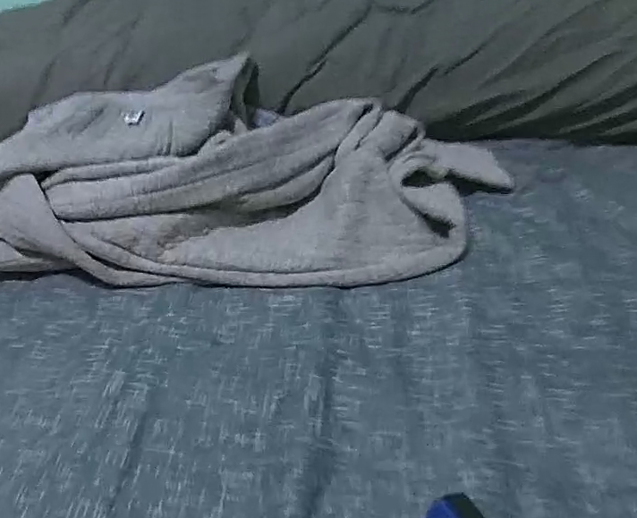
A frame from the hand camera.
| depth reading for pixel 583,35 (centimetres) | 52.5 |
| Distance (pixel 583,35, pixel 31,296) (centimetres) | 62.7 |
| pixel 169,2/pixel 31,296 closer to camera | pixel 31,296 |
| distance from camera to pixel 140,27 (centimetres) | 61.6 |
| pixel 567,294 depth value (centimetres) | 38.2 |
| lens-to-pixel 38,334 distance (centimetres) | 38.5 |
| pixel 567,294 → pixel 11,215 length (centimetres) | 46.0 |
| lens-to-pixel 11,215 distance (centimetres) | 42.3 |
